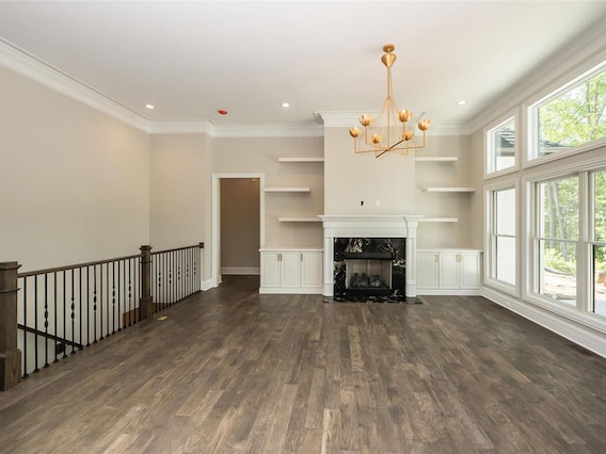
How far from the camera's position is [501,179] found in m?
4.67

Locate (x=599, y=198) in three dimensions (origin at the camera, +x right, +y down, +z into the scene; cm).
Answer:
(302, -29, 306)

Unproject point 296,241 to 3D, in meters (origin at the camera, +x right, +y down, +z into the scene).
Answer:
(-0.13, 0.29, 6.12)

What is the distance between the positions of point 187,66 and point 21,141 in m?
2.05

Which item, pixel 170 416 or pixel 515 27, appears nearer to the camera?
pixel 170 416

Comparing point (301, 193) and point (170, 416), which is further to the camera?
point (301, 193)

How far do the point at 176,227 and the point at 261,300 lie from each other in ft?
7.28

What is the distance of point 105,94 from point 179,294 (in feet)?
11.1

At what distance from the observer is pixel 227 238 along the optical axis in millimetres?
7976

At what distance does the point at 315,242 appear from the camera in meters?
6.08

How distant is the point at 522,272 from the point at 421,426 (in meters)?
3.27

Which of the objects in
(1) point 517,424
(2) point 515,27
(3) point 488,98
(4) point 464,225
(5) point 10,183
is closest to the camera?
(1) point 517,424

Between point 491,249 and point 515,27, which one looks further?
point 491,249

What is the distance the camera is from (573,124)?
11.0ft

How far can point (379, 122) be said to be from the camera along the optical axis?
207 inches

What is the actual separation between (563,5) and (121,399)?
4715 mm

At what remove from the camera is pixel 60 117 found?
4103 mm

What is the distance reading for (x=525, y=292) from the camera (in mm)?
4115

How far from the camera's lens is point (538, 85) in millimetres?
3769

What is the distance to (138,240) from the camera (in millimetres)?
5696

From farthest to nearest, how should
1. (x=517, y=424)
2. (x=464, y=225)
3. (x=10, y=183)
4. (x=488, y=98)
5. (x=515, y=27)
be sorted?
1. (x=464, y=225)
2. (x=488, y=98)
3. (x=10, y=183)
4. (x=515, y=27)
5. (x=517, y=424)

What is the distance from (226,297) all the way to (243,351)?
2.38 metres

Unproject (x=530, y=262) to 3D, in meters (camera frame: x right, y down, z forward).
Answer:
(3.07, 0.48, 4.08)
